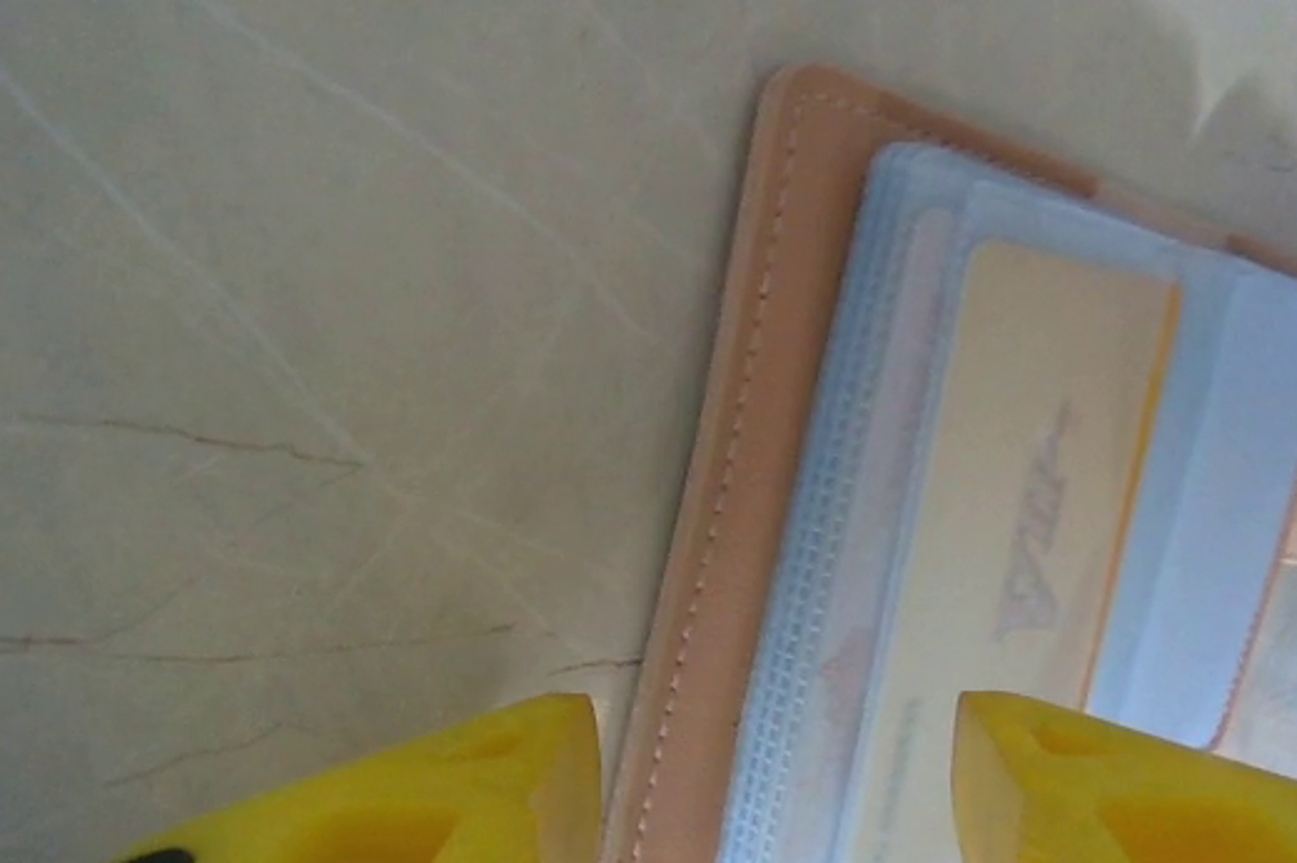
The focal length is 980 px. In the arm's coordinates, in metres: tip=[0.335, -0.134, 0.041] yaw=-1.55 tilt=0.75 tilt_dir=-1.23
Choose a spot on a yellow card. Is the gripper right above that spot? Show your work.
Yellow card: pixel (1061, 340)
Spot straight below the gripper: (658, 667)
Gap right in the image ≈ 0.057 m
Gap up in the image ≈ 0.030 m
Image right, in the arm's axes = (cos(yaw), sin(yaw)) = (cos(-1.55), sin(-1.55)) = (0.021, -1.000)
Image up, in the arm's axes = (-sin(yaw), cos(yaw)) = (1.000, 0.021)
Move = gap right × image right + gap up × image up = 0.057 × (0.021, -1.000) + 0.030 × (1.000, 0.021) = (0.031, -0.056) m
New position = tip + move = (0.335, -0.134) + (0.031, -0.056) = (0.366, -0.190) m
Distance to move = √(0.031² + (-0.056)²) = 0.064 m
Lined up (within 0.02 m)? 0.064 ≥ 0.02, so no
